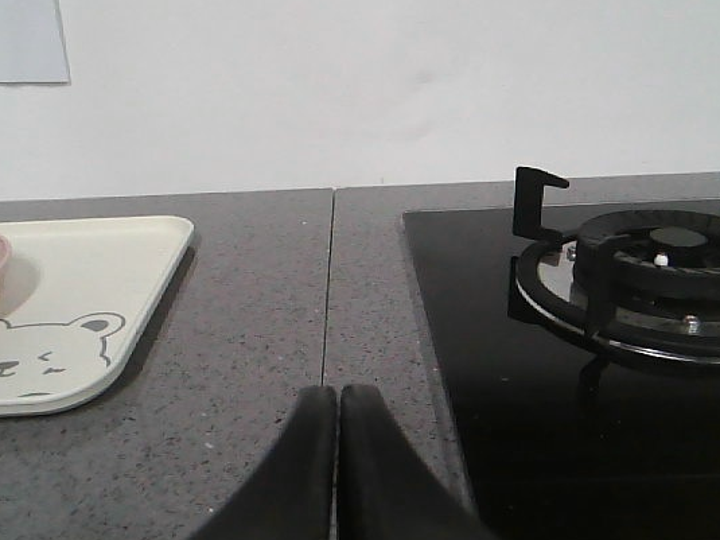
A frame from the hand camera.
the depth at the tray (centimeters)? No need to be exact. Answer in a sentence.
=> From where the picture was taken, the tray is about 45 centimeters away.
